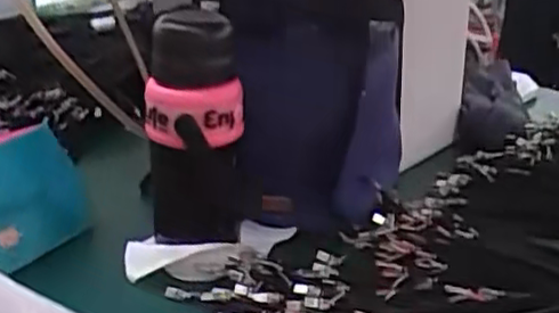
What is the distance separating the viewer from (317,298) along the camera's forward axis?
0.607 metres

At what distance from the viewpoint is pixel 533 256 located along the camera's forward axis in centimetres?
65.4

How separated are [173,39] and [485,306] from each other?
322mm

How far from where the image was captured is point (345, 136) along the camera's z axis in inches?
26.02

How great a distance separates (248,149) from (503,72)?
0.395 metres

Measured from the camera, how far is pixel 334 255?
695mm

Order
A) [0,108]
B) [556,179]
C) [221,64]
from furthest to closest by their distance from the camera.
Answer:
[0,108]
[556,179]
[221,64]

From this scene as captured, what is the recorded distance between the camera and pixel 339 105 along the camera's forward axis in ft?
2.062

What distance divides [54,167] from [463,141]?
1.653ft

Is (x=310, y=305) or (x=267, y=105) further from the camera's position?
(x=267, y=105)

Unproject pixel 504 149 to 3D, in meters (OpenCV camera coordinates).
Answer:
(0.268, -0.008, 0.902)

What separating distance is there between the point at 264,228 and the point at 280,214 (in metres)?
0.025

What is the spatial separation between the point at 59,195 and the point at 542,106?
69.0 cm

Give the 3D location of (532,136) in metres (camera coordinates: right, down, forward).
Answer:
(0.302, -0.024, 0.907)

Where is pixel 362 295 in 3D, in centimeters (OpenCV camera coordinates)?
(7.0, 11.8, 63.7)

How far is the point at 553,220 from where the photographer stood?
769 mm

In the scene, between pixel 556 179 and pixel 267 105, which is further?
pixel 556 179

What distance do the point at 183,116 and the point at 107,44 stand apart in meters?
0.762

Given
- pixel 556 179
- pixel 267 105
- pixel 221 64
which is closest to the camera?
pixel 221 64

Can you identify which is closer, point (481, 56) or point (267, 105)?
point (267, 105)

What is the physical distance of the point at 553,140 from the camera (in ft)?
2.911

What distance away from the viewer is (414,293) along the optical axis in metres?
0.622

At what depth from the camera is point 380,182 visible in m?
0.836
